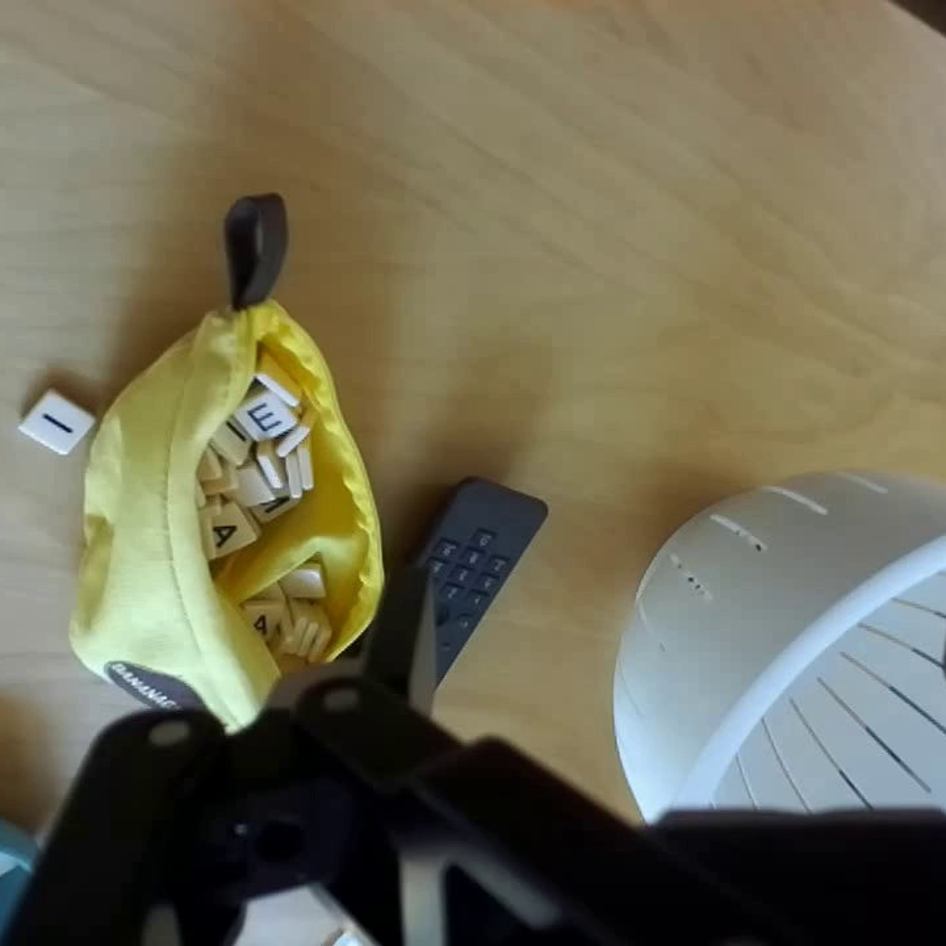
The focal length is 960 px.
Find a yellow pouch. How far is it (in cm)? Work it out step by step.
Position in the image: (162, 632)
Endpoints: (92, 445), (366, 472)
Apparent size = √((366 - 92)² + (472 - 445)²) = 275 px
Physical size ≈ 9.7 cm
Depth = focal length × physical size / apparent size = 960 × 9.7 / 275 = 33.9 cm
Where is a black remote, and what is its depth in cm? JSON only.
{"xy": [484, 530], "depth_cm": 41.1}
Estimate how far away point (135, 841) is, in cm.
9.0
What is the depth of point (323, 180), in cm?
34.9
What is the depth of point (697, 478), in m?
0.472
